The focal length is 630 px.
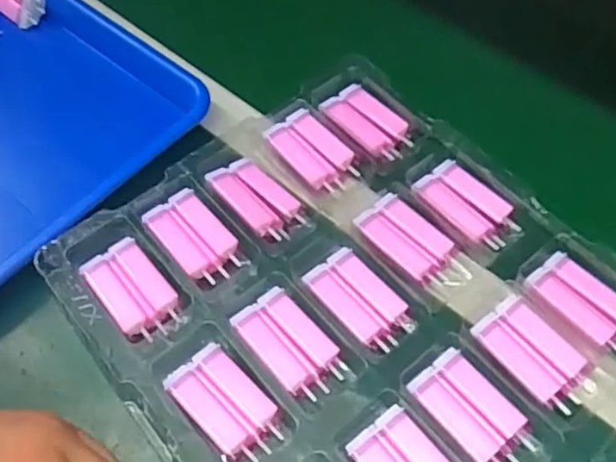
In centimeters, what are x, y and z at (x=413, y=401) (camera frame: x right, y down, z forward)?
(6.0, 9.7, 36.1)

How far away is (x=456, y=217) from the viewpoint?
1.423 ft

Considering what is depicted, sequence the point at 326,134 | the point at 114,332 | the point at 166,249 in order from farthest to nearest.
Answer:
the point at 326,134 > the point at 166,249 > the point at 114,332

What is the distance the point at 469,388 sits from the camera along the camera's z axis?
36.9 cm

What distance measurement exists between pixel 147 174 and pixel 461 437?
0.861 ft

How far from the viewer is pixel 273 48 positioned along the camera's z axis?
3.994 ft

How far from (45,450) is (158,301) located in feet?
0.411

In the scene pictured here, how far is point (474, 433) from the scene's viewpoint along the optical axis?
0.356 metres

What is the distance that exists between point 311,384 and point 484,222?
6.46 inches

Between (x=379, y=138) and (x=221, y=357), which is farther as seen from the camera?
(x=379, y=138)

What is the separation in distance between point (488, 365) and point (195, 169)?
0.229 metres

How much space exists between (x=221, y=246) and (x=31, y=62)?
0.955 feet

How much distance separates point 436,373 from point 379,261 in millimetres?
80

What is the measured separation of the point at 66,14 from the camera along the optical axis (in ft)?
1.797

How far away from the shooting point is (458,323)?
387mm

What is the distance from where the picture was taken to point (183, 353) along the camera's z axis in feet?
1.226

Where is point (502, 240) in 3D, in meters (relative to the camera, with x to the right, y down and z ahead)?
(0.132, 0.007, 0.433)

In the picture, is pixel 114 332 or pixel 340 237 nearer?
pixel 114 332

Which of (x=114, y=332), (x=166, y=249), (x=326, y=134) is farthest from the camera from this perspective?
(x=326, y=134)

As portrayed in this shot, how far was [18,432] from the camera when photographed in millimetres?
288

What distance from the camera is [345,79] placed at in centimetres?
49.2

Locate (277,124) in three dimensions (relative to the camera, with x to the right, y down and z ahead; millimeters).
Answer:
(-23, -80, 471)

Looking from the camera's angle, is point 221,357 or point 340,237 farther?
point 340,237
